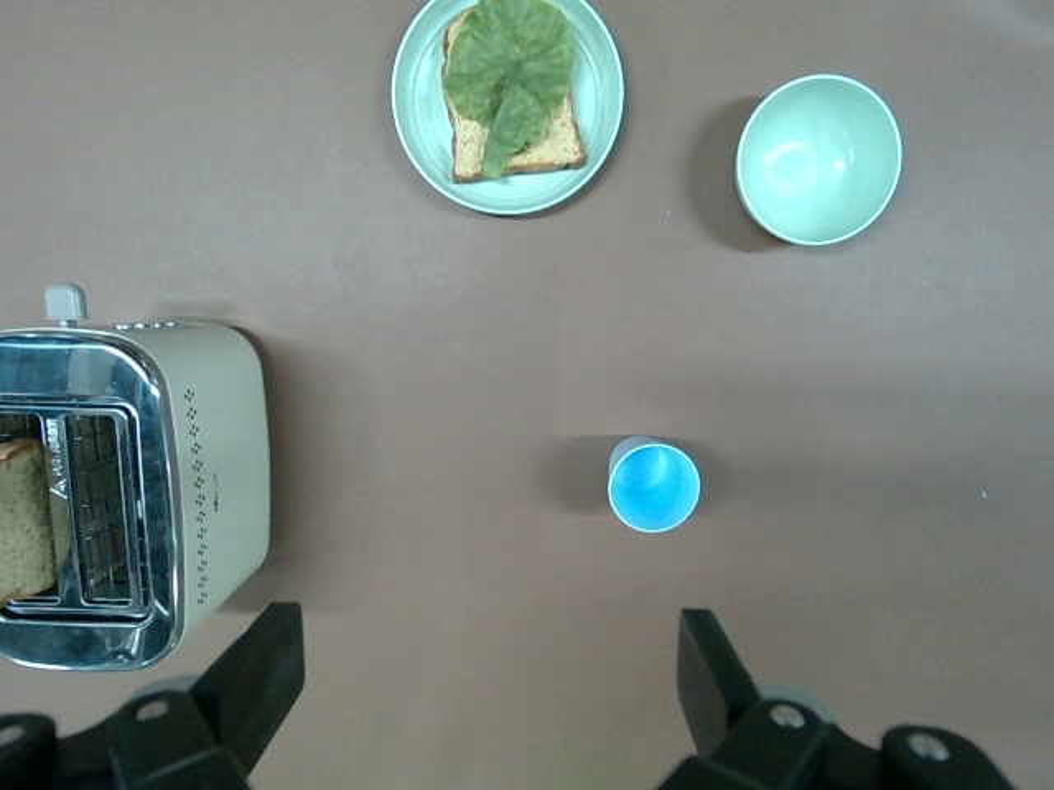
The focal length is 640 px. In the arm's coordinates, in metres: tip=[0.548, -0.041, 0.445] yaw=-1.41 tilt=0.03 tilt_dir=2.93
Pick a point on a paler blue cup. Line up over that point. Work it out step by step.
Paler blue cup: pixel (652, 478)
Where the gripper would land: (527, 411)
Error right in the image ≈ 0.117 m
Error up in the image ≈ -0.061 m
Image right, in the arm's axes = (cos(yaw), sin(yaw)) = (cos(-1.41), sin(-1.41)) = (0.160, -0.987)
Image up, in the arm's axes = (-sin(yaw), cos(yaw)) = (0.987, 0.160)
Move = error right × image right + error up × image up = 0.117 × (0.160, -0.987) + (-0.061) × (0.987, 0.160) = (-0.041, -0.125) m
New position = tip + move = (0.548, -0.041) + (-0.041, -0.125) = (0.507, -0.166) m
Distance to move = √((-0.041)² + (-0.125)²) = 0.132 m
Lined up already (within 0.02 m)? 0.132 ≥ 0.02, so no
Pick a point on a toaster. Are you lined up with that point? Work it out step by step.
Toaster: pixel (144, 412)
Where the gripper would land: (527, 411)
Error right in the image ≈ -0.258 m
Error up in the image ≈ 0.027 m
Image right, in the arm's axes = (cos(yaw), sin(yaw)) = (cos(-1.41), sin(-1.41)) = (0.160, -0.987)
Image up, in the arm's axes = (-sin(yaw), cos(yaw)) = (0.987, 0.160)
Move = error right × image right + error up × image up = -0.258 × (0.160, -0.987) + 0.027 × (0.987, 0.160) = (-0.015, 0.259) m
New position = tip + move = (0.548, -0.041) + (-0.015, 0.259) = (0.533, 0.218) m
Distance to move = √((-0.015)² + 0.259²) = 0.259 m
Lined up (within 0.02 m)? 0.259 ≥ 0.02, so no
